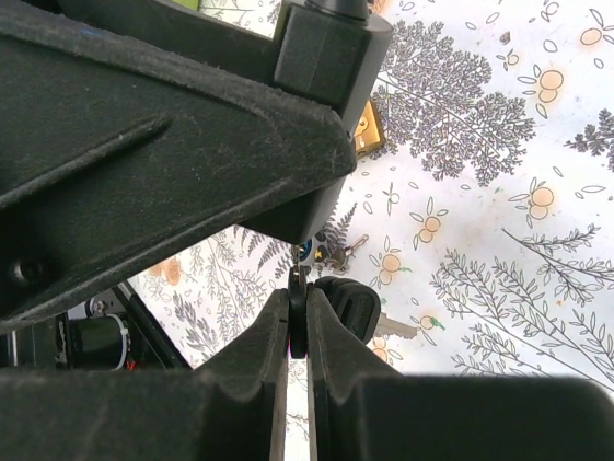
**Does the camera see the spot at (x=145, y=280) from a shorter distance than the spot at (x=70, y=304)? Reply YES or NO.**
NO

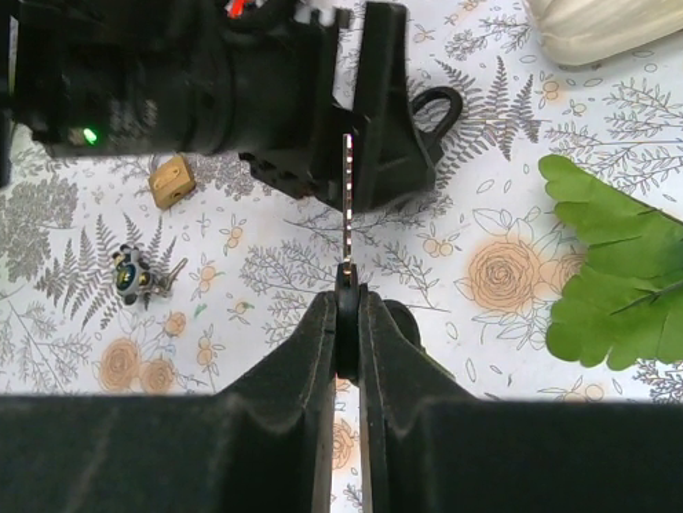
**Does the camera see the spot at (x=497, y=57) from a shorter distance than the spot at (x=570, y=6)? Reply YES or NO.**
NO

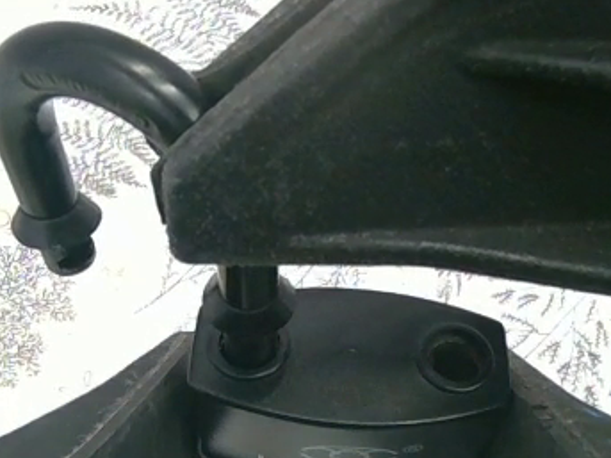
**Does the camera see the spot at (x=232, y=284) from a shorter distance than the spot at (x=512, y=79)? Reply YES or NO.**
NO

